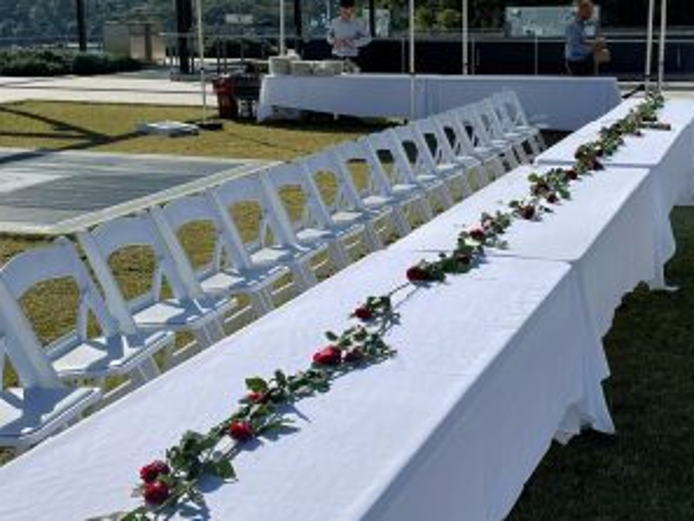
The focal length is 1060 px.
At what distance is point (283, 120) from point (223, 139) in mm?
1919

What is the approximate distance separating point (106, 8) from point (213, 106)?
785 inches

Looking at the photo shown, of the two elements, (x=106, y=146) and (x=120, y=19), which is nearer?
(x=106, y=146)

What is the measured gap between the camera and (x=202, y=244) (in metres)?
7.65

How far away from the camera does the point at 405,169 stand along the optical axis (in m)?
7.81

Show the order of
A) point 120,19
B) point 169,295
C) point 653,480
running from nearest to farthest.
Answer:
point 653,480 → point 169,295 → point 120,19

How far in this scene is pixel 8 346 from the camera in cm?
368

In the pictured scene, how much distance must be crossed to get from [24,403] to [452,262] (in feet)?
5.29

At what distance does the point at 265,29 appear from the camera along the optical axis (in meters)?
32.0

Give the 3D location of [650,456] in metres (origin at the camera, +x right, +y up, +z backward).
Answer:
(1.20, -0.78, -4.11)

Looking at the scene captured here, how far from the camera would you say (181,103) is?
18809 mm

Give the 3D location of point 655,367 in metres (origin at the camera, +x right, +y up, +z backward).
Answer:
(1.50, -0.52, -5.05)

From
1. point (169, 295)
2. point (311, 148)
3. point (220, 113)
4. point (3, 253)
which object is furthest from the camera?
point (220, 113)

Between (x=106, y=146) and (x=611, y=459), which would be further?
(x=106, y=146)

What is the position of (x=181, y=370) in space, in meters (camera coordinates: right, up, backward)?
(-0.48, -0.32, -3.13)

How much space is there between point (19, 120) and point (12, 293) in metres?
13.5

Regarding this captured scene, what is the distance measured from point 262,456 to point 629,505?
1.78m

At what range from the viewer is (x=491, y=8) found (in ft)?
115

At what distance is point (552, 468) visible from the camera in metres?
4.05

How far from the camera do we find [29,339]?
3707 millimetres

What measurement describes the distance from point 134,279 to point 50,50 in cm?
2453

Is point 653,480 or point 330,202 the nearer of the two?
point 653,480

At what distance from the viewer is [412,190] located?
297 inches
